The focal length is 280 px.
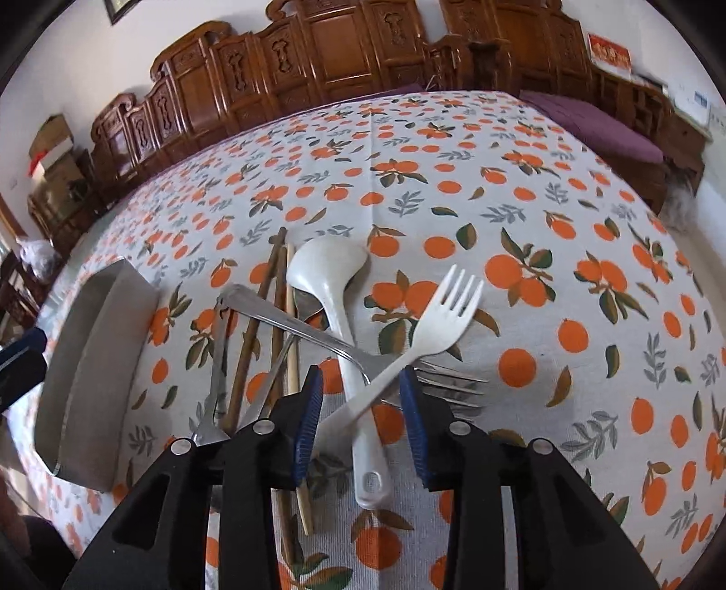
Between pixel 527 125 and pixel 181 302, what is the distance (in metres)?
0.48

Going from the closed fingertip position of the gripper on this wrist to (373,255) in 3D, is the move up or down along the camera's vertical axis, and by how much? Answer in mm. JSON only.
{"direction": "up", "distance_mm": 71}

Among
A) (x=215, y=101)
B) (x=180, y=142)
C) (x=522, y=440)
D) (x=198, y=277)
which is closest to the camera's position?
(x=522, y=440)

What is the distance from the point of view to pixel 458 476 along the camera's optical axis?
0.204 ft

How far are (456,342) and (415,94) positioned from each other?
54.5 cm

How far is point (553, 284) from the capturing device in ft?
0.47

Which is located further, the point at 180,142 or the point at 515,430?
the point at 180,142

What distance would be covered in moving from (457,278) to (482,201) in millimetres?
93

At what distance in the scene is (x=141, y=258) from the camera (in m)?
0.29

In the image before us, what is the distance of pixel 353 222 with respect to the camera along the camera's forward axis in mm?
214

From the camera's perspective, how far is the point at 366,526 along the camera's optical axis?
95 millimetres

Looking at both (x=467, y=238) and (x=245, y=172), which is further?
(x=245, y=172)

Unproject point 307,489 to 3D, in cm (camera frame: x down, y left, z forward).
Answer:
(8.7, 2.6, 11.0)

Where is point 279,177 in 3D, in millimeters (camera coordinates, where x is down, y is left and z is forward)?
(-156, 99, 302)

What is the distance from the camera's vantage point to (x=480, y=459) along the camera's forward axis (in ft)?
0.20

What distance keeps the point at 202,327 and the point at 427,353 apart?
0.16 m

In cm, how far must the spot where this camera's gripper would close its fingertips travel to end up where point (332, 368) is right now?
2.4

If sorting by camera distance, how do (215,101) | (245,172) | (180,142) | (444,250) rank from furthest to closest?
(180,142)
(215,101)
(245,172)
(444,250)

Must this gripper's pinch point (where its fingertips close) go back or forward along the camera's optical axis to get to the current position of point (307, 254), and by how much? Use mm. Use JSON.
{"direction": "forward", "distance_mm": 45}

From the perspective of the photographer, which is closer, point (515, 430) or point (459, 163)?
point (515, 430)

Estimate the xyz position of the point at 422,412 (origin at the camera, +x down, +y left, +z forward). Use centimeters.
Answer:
(3.5, -2.0, 8.6)

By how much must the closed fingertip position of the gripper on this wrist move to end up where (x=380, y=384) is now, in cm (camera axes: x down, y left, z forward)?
(0.1, -0.8, 0.0)

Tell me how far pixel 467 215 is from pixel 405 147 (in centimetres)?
14.5

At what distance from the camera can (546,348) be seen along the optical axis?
0.406ft

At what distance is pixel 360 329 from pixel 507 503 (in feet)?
0.39

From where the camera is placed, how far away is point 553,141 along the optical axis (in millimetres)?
252

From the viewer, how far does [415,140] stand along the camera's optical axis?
28.9cm
